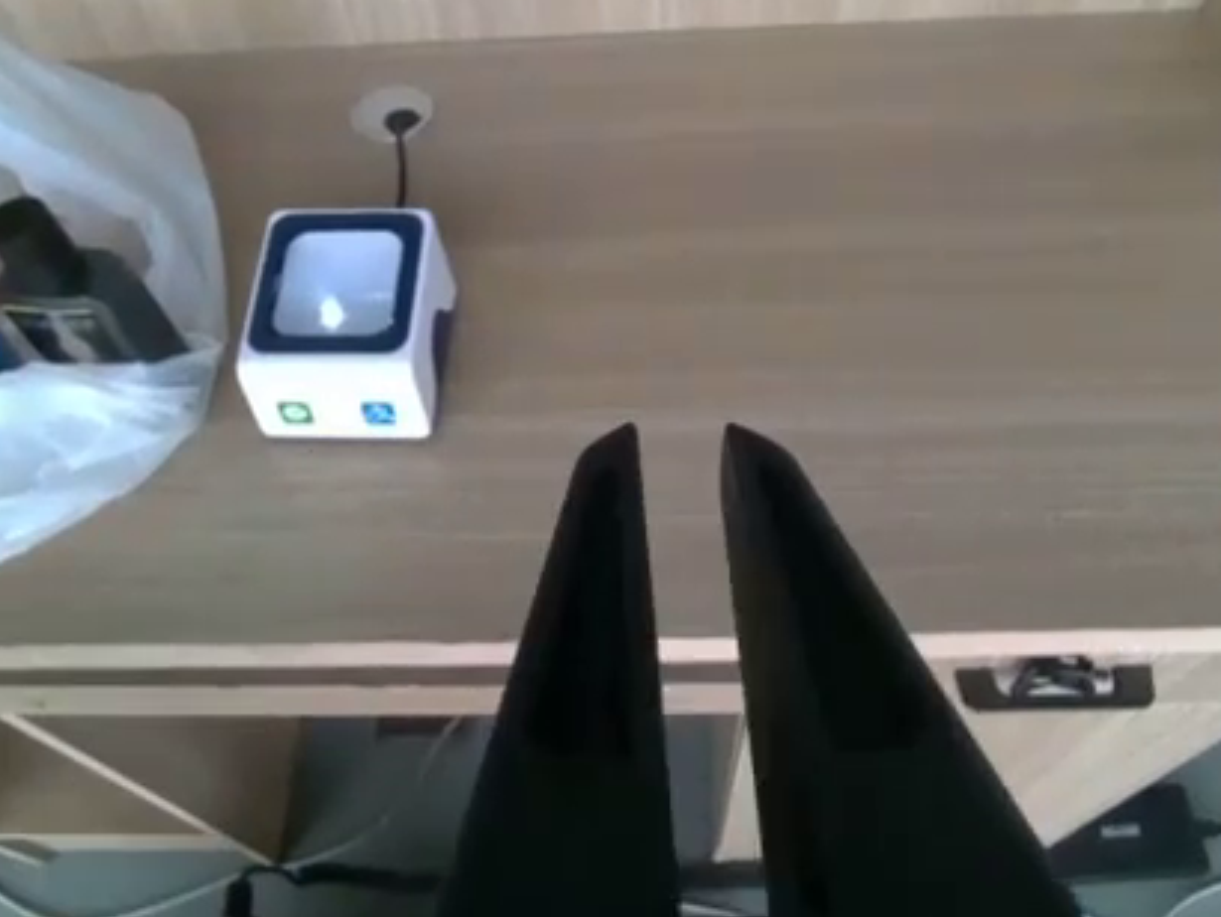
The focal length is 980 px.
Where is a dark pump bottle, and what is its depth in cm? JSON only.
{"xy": [84, 314], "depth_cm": 47.1}
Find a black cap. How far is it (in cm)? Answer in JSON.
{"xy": [19, 227], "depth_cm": 44.1}
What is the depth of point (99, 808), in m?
1.054
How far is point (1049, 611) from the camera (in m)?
0.467
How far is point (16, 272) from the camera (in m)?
0.456
